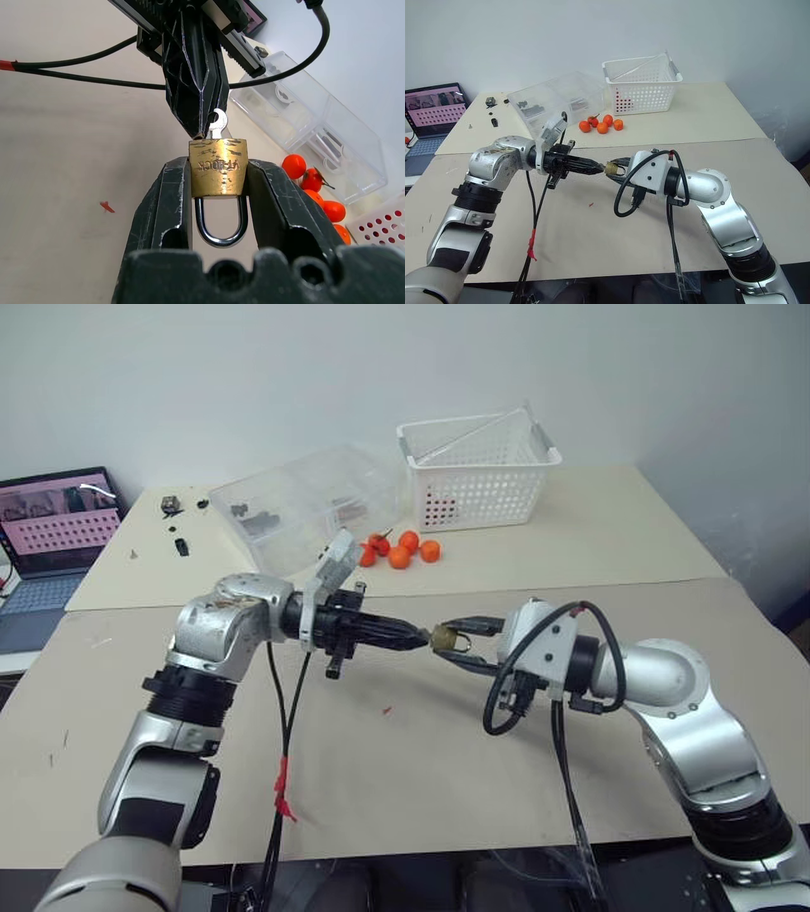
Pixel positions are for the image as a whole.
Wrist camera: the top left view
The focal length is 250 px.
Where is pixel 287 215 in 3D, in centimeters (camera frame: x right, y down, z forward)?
(2.3, 1.7, 6.4)

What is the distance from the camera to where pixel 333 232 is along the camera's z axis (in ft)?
0.210

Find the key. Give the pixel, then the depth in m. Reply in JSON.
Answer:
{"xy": [217, 124], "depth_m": 0.115}

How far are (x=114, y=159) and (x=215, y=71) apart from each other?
6.87 inches

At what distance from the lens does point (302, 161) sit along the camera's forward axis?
0.405 meters

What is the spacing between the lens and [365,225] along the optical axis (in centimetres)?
38.9

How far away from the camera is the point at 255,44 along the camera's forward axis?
0.785 meters

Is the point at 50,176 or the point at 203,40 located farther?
the point at 50,176

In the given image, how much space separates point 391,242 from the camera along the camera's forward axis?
0.362m

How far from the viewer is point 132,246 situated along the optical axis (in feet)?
0.206

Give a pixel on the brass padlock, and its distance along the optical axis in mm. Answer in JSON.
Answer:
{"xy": [218, 168], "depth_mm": 98}

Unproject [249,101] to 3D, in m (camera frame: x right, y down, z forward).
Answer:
(0.092, -0.094, 0.471)

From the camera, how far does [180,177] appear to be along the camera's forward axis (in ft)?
0.273

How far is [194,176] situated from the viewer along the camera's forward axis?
0.100 metres

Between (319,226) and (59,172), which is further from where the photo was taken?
(59,172)

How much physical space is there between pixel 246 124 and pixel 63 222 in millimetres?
342

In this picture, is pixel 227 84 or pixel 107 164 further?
pixel 107 164

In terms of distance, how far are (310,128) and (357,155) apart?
3.47 inches

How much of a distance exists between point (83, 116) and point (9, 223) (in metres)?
0.132
